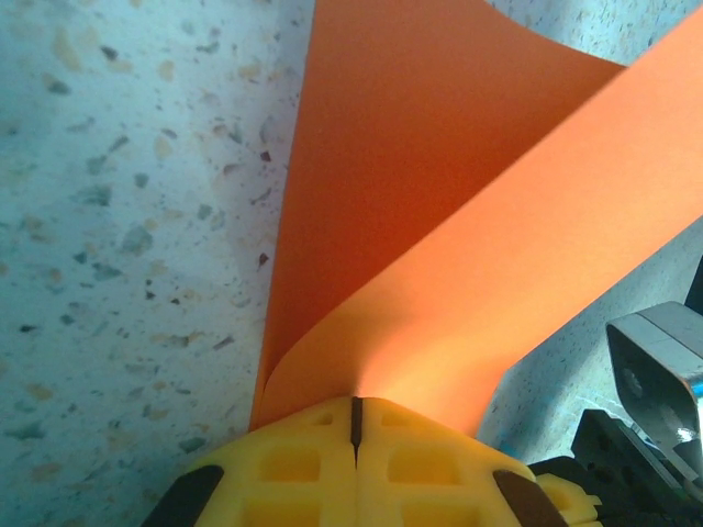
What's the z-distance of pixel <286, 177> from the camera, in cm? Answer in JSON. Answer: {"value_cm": 6.5}
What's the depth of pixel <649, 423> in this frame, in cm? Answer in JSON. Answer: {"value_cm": 14.3}
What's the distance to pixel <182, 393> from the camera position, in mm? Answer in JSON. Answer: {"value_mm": 64}
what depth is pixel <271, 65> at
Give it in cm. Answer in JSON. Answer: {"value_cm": 5.8}
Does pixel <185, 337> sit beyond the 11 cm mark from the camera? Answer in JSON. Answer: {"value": false}
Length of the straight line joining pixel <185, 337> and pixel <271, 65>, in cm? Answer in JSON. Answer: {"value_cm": 4.0}
